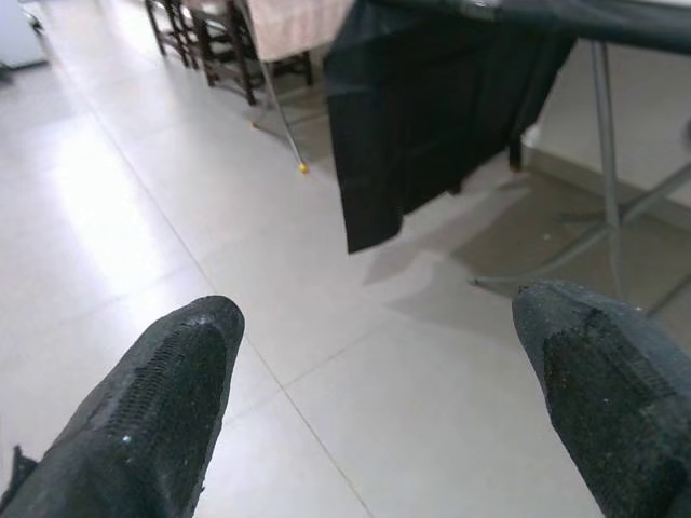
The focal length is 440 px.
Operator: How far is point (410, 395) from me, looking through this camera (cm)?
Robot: About 89.3cm from the camera.
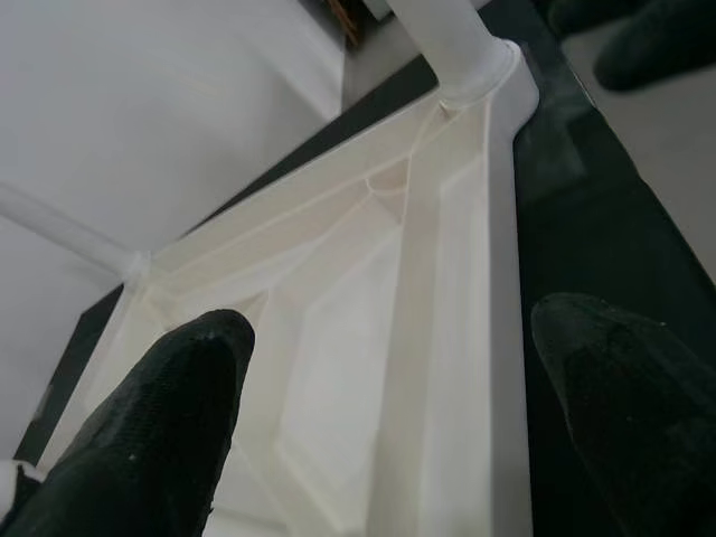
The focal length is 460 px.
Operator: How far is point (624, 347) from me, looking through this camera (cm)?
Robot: About 7.1cm from the camera.
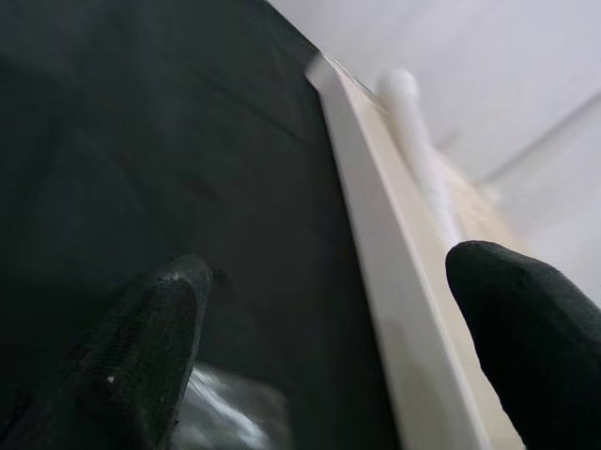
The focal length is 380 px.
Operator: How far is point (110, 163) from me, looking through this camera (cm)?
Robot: About 17.4cm from the camera.
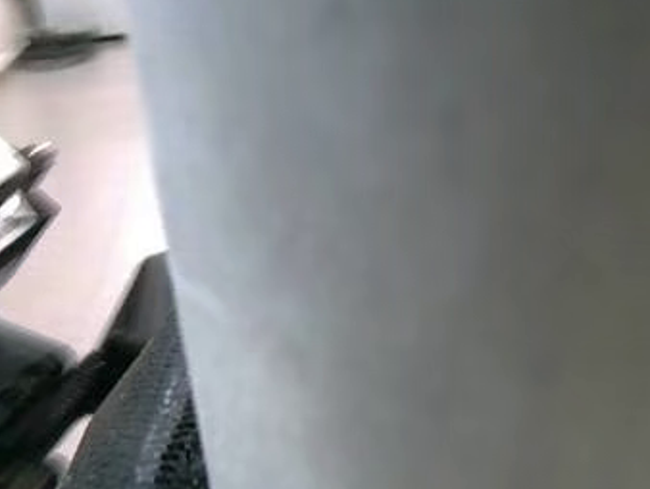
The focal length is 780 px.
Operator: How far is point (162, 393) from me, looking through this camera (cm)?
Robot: About 7.4cm from the camera.
